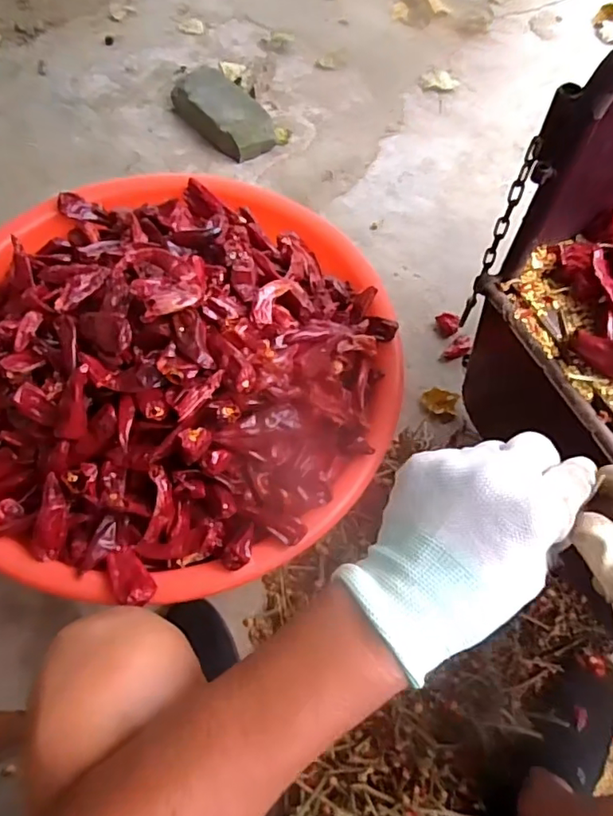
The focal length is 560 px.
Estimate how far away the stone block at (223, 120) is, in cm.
115.4
